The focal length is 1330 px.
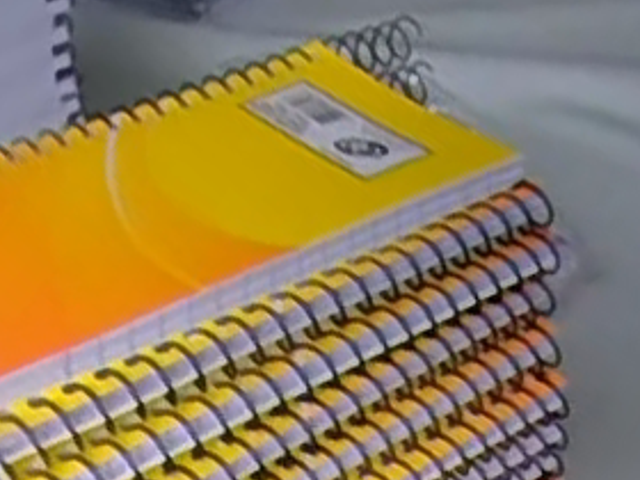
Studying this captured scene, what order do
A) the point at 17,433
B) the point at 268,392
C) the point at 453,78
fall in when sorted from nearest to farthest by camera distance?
the point at 17,433, the point at 268,392, the point at 453,78

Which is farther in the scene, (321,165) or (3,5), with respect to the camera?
(3,5)

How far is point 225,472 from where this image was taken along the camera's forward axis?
0.854ft

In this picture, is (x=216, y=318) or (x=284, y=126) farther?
(x=284, y=126)

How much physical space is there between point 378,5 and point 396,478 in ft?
3.01

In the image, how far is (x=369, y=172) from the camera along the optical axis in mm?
297

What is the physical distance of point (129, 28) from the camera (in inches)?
37.34

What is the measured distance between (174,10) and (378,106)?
670mm

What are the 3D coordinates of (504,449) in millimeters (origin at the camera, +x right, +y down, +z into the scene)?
(42, 48, 302)

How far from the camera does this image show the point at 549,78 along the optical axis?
2.970ft

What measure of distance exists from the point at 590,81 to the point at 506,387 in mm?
621

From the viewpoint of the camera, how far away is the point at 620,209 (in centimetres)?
81.2

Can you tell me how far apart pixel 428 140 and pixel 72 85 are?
0.31 meters

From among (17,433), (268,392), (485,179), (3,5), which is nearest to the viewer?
(17,433)

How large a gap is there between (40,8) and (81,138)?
268 millimetres

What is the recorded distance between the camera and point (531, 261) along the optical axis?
0.956 ft

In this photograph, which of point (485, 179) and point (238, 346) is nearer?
point (238, 346)

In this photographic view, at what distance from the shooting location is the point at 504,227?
28.3 centimetres

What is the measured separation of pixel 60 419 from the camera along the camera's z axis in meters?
0.24

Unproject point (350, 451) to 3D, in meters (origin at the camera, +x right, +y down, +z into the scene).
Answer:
(0.007, 0.044, 0.279)

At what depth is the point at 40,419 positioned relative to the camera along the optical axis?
238 millimetres

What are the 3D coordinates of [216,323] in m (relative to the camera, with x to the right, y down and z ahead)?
(-0.020, 0.016, 0.257)
